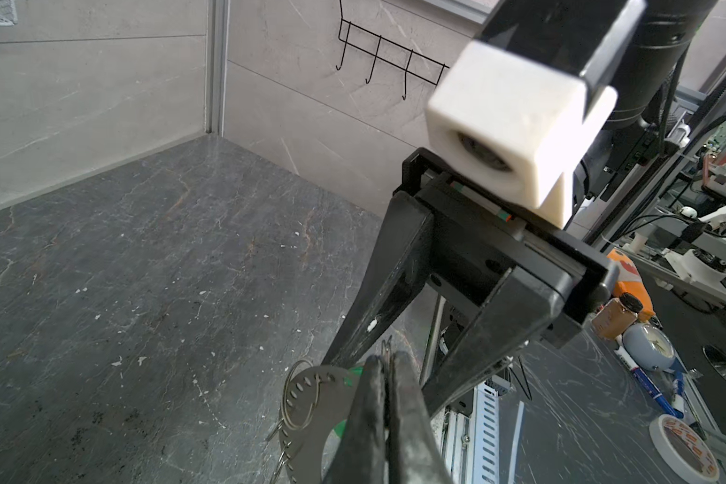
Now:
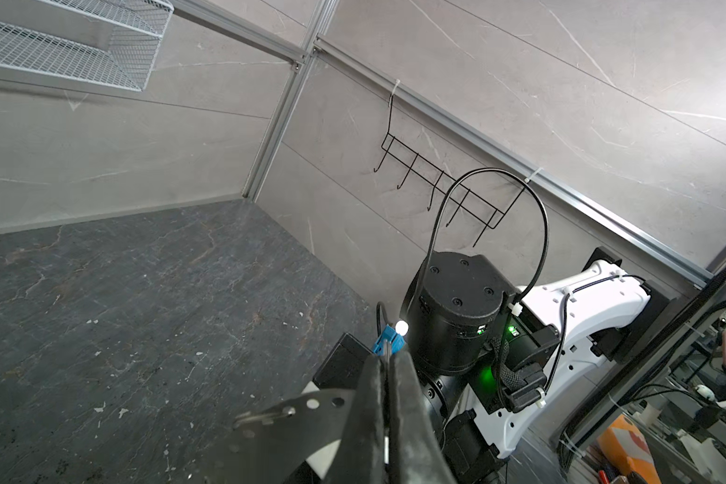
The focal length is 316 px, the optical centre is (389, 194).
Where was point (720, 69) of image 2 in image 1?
out of view
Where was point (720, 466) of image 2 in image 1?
[698, 269]
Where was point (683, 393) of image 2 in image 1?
[671, 217]
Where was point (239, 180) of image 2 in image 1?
[196, 115]
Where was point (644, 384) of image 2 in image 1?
[635, 217]
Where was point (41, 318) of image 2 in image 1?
[25, 300]
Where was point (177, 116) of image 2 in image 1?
[88, 54]
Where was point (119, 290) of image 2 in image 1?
[99, 255]
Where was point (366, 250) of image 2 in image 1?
[350, 157]
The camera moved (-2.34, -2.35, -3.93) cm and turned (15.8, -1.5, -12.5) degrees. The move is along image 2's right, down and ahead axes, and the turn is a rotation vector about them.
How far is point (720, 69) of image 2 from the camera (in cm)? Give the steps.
In image 1: out of view, so can't triangulate
Depth by eye ~ 56.6 cm
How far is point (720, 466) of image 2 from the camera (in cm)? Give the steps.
In image 1: (698, 269)
Lens distortion: small, but non-square pixels can throw off triangulation
Depth by eye ~ 91.5 cm
